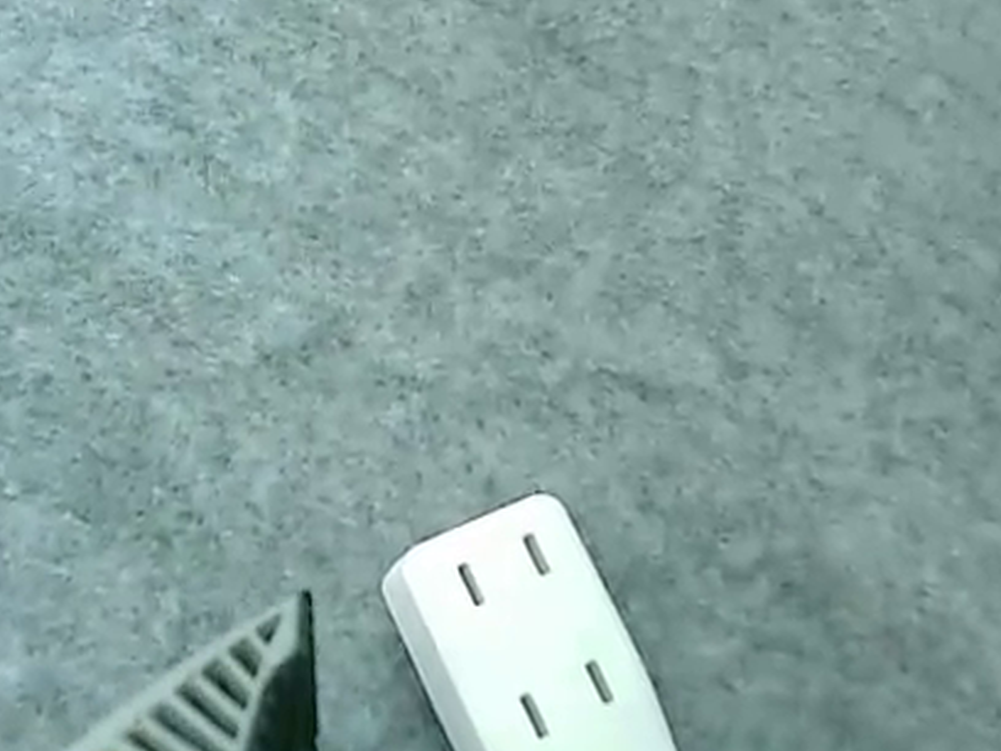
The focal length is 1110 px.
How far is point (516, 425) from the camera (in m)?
0.17
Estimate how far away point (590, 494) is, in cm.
16.5
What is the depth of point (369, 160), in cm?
17.5
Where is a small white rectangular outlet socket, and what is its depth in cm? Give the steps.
Pixel: (528, 671)
Edge pixels: (449, 738), (637, 648)
Size in the image = √((637 - 449)² + (738 - 648)²) = 208 px
True size ≈ 2.7 cm
Distance = focal length × true size / size in the image = 1110 × 2.7 / 208 = 14.4 cm
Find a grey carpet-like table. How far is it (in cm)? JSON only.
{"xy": [143, 207], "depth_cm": 16.3}
